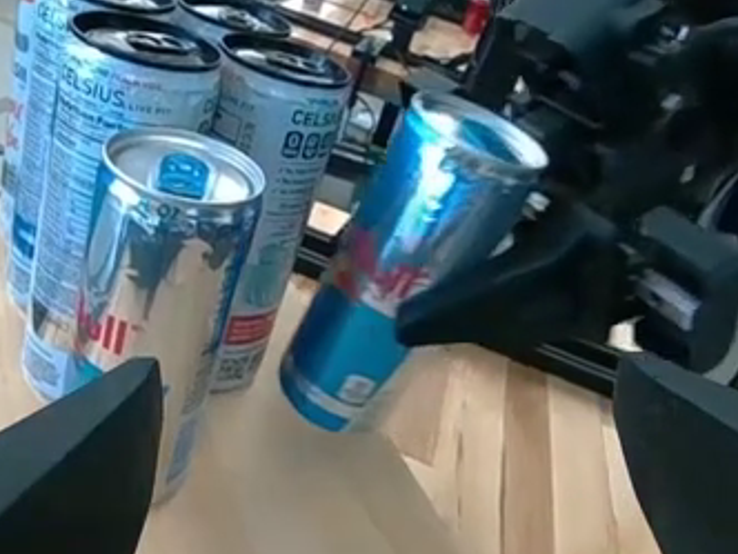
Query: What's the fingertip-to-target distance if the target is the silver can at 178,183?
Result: around 142 millimetres
